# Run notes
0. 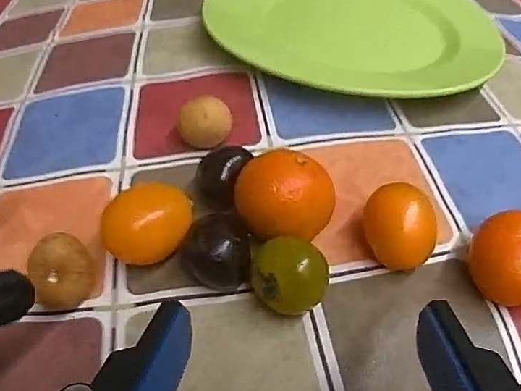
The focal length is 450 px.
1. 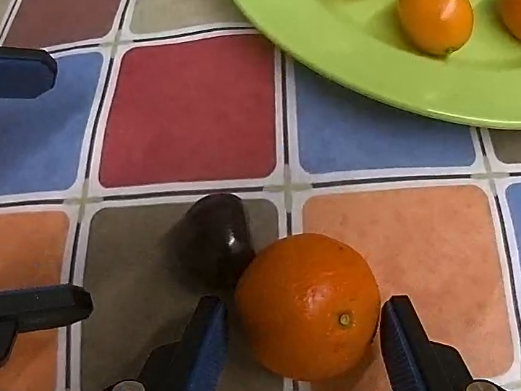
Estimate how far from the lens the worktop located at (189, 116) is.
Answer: The camera is 16.6 centimetres from the worktop located at (189, 116).
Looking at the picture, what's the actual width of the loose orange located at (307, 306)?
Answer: Looks like 3.7 centimetres.
